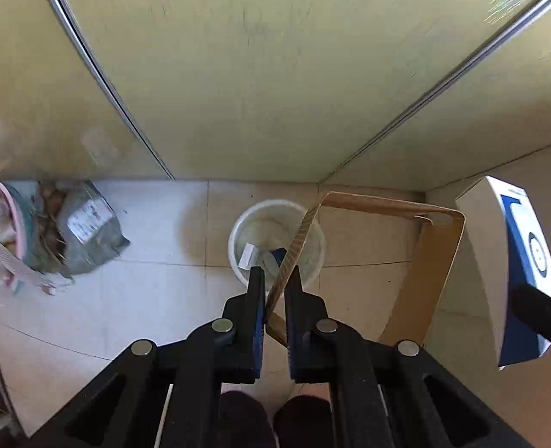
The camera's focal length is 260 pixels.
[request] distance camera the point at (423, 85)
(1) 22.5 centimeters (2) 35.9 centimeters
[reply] 1
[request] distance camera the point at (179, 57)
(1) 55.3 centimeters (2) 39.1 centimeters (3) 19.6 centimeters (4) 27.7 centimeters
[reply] 3
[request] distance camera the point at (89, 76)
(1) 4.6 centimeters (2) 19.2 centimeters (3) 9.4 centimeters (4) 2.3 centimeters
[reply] 2
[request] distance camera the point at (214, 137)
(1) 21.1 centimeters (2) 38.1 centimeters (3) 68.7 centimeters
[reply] 2
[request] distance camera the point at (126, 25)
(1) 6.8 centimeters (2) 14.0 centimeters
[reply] 2
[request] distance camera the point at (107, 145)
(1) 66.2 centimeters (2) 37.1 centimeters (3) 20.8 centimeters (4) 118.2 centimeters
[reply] 2
